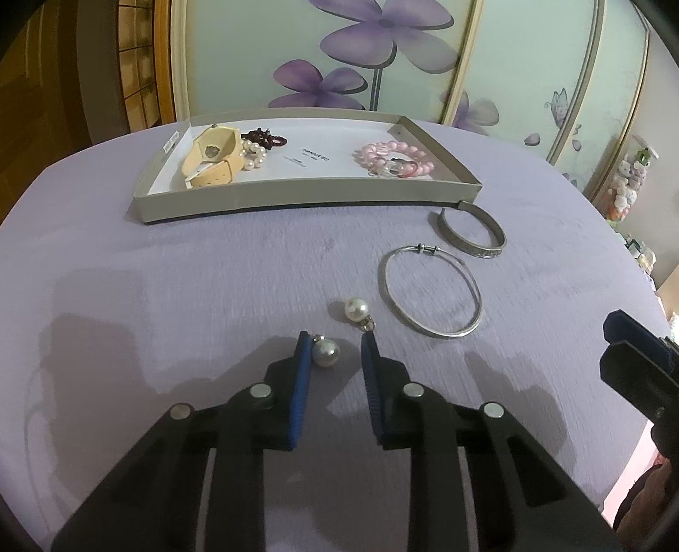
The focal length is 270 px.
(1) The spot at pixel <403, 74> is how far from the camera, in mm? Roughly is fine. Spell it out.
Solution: Six hundred millimetres
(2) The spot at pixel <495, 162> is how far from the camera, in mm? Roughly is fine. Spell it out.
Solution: Three hundred forty-nine millimetres
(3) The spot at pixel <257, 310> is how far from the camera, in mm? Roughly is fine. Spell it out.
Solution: One hundred thirty-six millimetres
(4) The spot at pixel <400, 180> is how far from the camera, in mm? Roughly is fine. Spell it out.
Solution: One hundred ninety-two millimetres
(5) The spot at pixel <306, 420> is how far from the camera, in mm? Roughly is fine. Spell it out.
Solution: One hundred five millimetres
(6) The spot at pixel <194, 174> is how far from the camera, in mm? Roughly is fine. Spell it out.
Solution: One hundred seventy-two millimetres
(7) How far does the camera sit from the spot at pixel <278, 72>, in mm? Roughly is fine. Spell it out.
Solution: Five hundred thirty-seven millimetres
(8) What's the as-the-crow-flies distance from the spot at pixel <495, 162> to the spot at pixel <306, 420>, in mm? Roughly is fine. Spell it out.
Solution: Four hundred thirty-six millimetres
